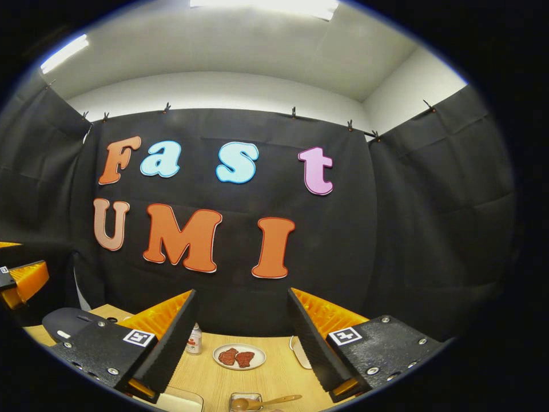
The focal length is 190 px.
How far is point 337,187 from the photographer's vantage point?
898mm

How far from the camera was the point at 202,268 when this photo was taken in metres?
0.70

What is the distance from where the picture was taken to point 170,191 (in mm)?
739

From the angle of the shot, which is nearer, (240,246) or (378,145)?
(240,246)

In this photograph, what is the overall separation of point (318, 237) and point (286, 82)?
88.97 inches

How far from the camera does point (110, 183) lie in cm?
67.4

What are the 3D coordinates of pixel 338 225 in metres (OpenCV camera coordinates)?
(0.312, 0.102, 0.852)

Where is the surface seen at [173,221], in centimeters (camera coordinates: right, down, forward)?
(-43.9, 7.8, 71.7)

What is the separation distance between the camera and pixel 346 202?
887 millimetres

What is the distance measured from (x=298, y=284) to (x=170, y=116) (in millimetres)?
1209

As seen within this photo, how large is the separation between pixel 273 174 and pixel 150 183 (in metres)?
0.60

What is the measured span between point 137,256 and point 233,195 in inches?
22.53

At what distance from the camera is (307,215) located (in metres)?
0.83

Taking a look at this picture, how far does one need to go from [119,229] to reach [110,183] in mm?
292

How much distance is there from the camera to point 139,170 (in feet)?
2.38

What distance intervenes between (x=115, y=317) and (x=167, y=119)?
4.121 ft

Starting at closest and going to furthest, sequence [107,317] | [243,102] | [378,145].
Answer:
1. [107,317]
2. [378,145]
3. [243,102]

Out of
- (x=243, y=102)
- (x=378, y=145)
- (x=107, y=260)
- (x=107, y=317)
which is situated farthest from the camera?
(x=243, y=102)

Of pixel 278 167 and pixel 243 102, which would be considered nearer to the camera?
pixel 278 167

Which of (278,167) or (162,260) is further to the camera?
(278,167)

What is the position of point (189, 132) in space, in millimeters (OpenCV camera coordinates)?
(-424, -443, 813)

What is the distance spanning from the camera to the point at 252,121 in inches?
35.26

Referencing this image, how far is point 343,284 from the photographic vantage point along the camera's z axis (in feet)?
2.60
